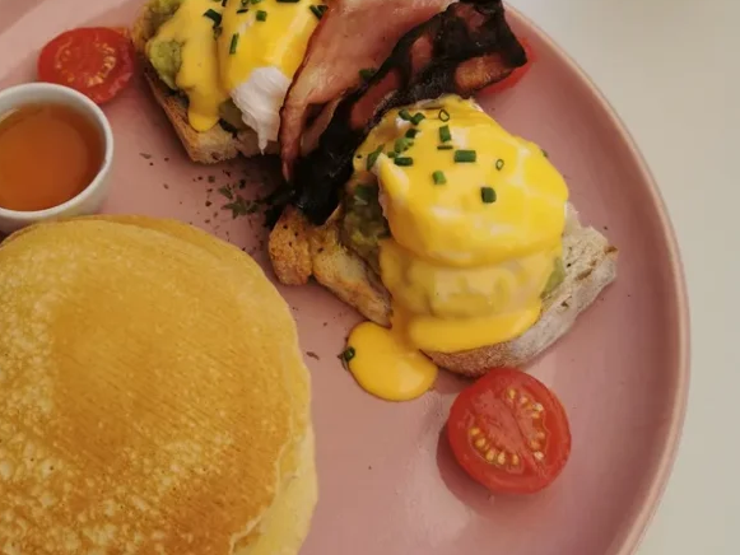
Can I get the width of the poached egg at 450,238?
=> Somewhere near 63 mm.
I'd like the real length of the toasted bread slice at 376,304, please.
=> Estimated 95 mm.
Quick one: depth of the poached egg at 450,238?
=> The poached egg at 450,238 sits about 383 mm away.
